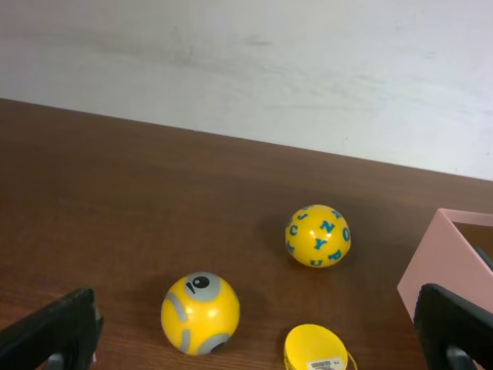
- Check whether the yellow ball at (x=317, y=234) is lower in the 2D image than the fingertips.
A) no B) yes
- A)
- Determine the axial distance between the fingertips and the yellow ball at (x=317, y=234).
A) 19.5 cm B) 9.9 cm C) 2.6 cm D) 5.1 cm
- A)
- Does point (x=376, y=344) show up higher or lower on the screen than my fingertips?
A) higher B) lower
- B)
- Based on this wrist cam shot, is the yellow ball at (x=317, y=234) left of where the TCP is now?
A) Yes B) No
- B)
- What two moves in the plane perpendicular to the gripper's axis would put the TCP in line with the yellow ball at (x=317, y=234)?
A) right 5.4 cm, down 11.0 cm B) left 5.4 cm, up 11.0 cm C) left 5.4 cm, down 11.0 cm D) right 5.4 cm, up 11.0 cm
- A)
